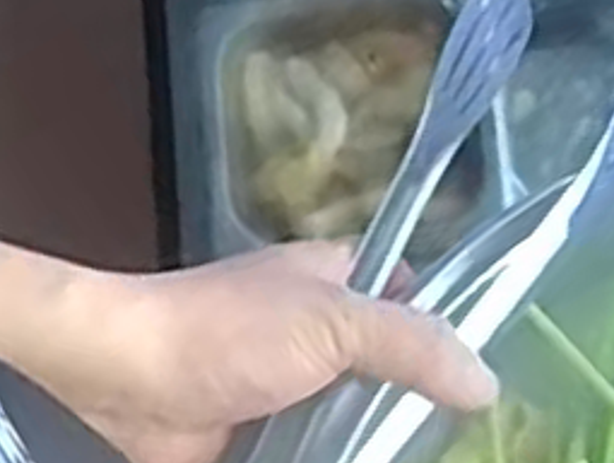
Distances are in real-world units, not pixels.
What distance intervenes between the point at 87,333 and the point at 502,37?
0.197 meters

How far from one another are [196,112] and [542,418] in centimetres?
40.2

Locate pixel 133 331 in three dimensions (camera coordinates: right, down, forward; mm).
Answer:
(-47, 27, 381)

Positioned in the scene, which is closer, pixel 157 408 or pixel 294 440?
pixel 157 408

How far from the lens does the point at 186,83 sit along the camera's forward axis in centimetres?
86.1

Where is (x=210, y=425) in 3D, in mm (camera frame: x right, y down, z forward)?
(-27, 55, 399)

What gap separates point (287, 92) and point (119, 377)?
482mm

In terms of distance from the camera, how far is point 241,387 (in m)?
0.385

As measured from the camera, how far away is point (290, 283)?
1.304ft

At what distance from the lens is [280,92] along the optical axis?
0.844 m

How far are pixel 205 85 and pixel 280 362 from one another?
1.605 ft

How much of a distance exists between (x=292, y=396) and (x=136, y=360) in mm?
46

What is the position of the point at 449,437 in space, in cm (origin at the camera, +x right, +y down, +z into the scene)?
(5.3, 7.7, 52.2)

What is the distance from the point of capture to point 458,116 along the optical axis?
18.88 inches

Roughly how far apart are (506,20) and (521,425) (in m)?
0.152

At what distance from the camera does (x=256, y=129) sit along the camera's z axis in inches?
33.26

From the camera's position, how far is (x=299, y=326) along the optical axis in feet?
1.272

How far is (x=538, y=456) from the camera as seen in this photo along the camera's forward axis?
51.5cm

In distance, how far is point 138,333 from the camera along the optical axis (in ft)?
1.250
